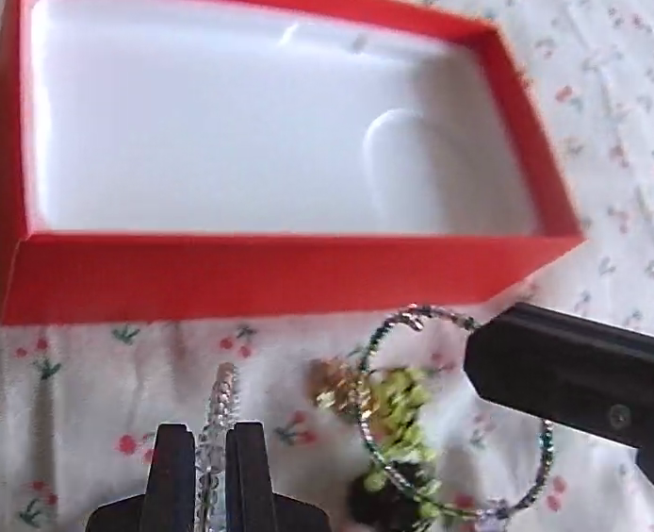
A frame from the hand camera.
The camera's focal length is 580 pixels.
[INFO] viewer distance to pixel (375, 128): 23 cm
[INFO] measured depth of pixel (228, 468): 11 cm
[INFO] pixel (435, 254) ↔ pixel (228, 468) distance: 11 cm
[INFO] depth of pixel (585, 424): 13 cm
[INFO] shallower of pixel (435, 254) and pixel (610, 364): Pixel (610, 364)
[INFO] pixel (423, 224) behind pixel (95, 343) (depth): 4 cm
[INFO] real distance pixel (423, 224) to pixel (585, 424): 11 cm
